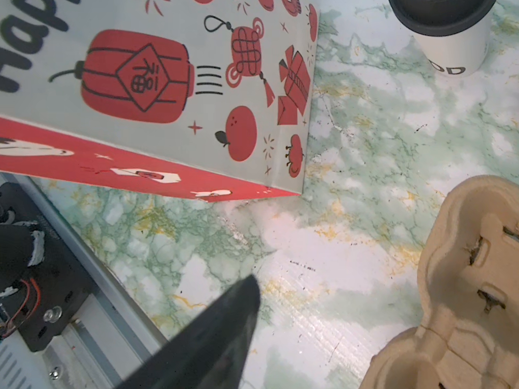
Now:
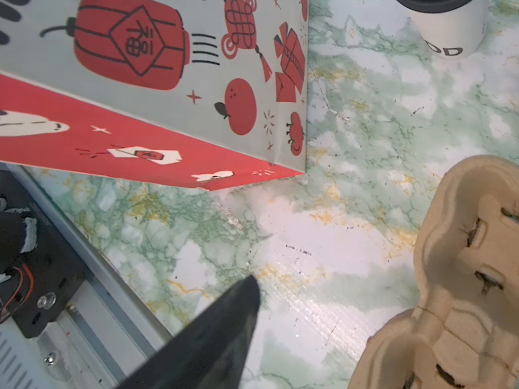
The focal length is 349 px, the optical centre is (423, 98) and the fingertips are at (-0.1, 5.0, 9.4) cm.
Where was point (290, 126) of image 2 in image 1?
[290, 148]
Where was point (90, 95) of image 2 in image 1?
[93, 134]
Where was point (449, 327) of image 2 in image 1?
[452, 347]
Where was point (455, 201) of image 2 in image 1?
[458, 221]
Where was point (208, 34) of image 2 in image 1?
[214, 65]
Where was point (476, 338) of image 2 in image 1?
[478, 358]
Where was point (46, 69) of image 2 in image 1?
[52, 113]
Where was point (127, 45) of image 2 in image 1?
[133, 83]
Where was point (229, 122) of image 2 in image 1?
[228, 150]
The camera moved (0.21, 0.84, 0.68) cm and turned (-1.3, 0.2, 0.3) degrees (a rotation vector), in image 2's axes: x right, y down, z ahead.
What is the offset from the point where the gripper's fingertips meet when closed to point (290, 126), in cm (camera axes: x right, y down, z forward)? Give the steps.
In image 1: (290, 148)
Lens distortion: small, but non-square pixels can throw off triangulation
Depth ≈ 31.2 cm
Right of the camera ≈ -12.0 cm
Down from the camera ≈ 2.3 cm
Offset = (right, down, depth) - fingertips = (-12.0, 2.3, 31.2) - (-0.1, 5.0, 9.4) = (-11.9, -2.7, 21.8) cm
Between the fingers? no
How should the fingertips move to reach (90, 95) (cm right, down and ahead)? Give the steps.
In image 1: (93, 134)
Lens distortion: small, but non-square pixels can throw off triangulation
Depth ≈ 15.2 cm
Right of the camera ≈ -14.7 cm
Down from the camera ≈ -0.1 cm
Offset = (right, down, depth) - fingertips = (-14.7, -0.1, 15.2) - (-0.1, 5.0, 9.4) = (-14.6, -5.1, 5.8) cm
Between the fingers? no
